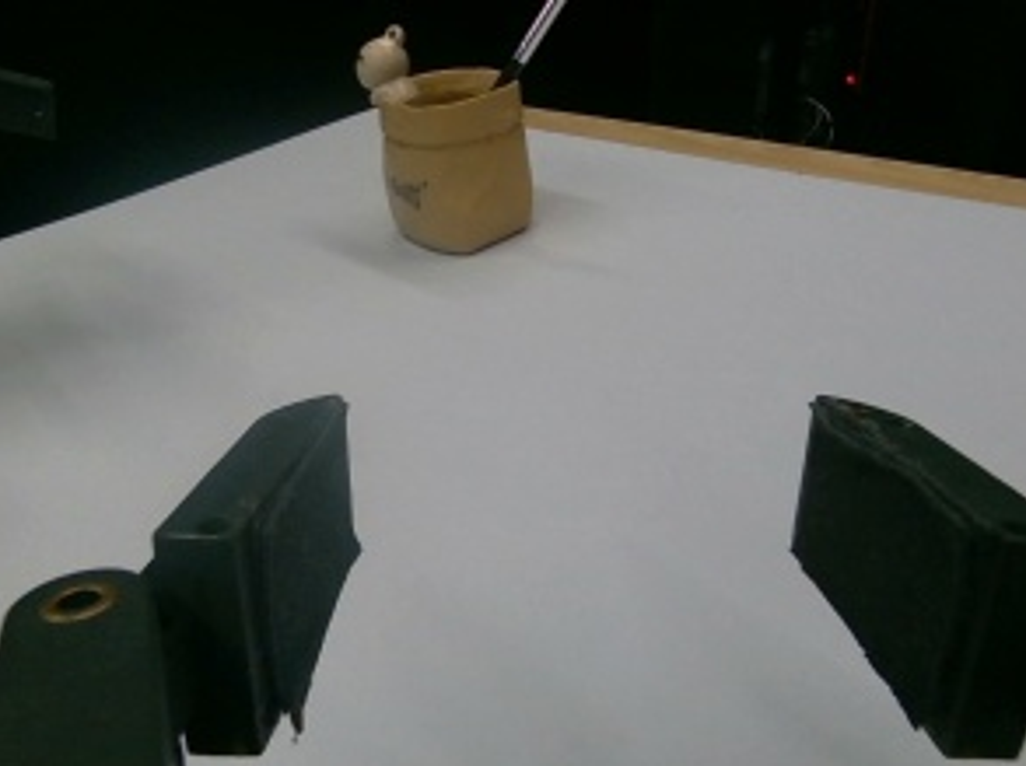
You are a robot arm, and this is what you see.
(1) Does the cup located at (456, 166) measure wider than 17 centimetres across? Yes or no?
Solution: No.
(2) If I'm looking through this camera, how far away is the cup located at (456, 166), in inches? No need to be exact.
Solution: 15
